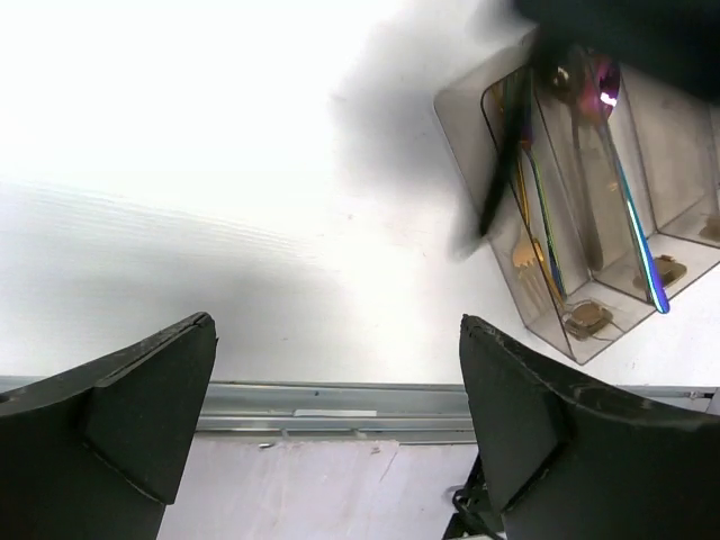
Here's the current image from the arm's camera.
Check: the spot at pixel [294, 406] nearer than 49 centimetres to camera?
Yes
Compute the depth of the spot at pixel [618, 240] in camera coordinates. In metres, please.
Approximately 0.399 metres
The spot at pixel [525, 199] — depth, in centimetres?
Approximately 35.4 centimetres
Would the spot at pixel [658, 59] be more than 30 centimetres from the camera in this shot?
No
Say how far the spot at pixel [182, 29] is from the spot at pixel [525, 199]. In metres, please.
Approximately 0.270 metres
